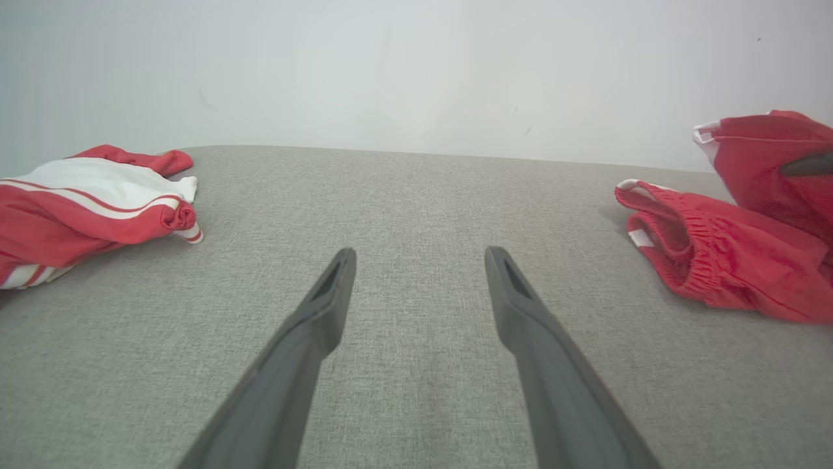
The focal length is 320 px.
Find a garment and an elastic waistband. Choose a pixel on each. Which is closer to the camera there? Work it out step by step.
Garment: pixel (729, 261), depth ≈ 21.2 cm
Elastic waistband: pixel (677, 244), depth ≈ 23.9 cm
Compare the depths: 21.2 < 23.9
Closer to the camera: garment
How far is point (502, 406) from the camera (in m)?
0.171
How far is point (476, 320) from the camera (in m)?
0.209
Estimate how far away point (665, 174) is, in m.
0.439
